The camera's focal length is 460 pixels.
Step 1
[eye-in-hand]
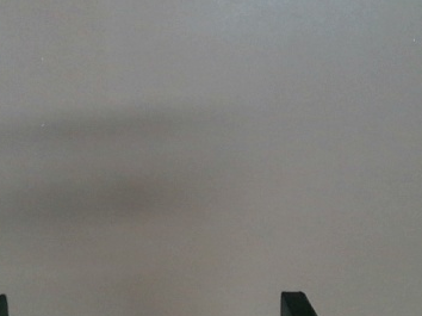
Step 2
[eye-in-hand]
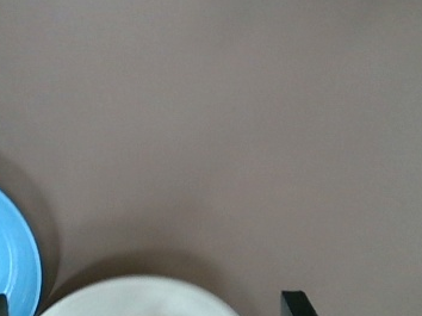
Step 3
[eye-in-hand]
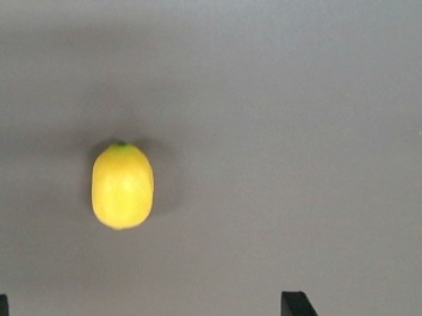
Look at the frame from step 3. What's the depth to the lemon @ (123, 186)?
approximately 16.7 inches

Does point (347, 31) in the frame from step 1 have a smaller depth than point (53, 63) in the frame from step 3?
no

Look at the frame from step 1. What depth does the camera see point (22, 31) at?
approximately 21.2 inches

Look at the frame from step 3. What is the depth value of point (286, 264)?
approximately 21.1 inches

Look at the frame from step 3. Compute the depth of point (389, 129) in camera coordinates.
approximately 19.4 inches

